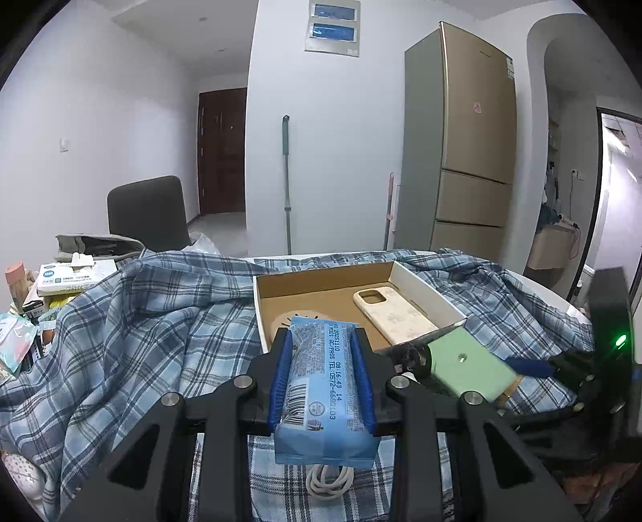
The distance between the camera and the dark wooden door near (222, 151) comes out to 3.4 m.
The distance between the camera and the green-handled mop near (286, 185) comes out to 1.4 m.
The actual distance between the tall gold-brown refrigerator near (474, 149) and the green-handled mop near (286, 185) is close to 1.0 m.
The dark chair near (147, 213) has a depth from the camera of 0.8 m.
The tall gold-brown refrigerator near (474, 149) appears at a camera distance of 0.9 m.
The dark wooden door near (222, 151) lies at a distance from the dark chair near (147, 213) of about 3.2 m.
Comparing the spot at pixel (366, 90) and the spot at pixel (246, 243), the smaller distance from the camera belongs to the spot at pixel (366, 90).
